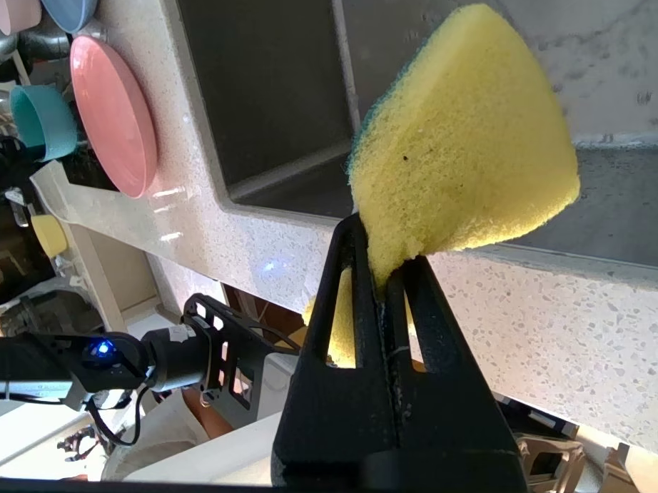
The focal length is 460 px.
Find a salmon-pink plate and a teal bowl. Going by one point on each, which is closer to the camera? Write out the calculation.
Salmon-pink plate: pixel (113, 108), depth ≈ 57.3 cm
Teal bowl: pixel (43, 118), depth ≈ 66.8 cm
Depths: 57.3 < 66.8
Closer to the camera: salmon-pink plate
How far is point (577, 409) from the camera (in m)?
0.267
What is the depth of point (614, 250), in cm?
24.7
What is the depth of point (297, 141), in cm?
56.8
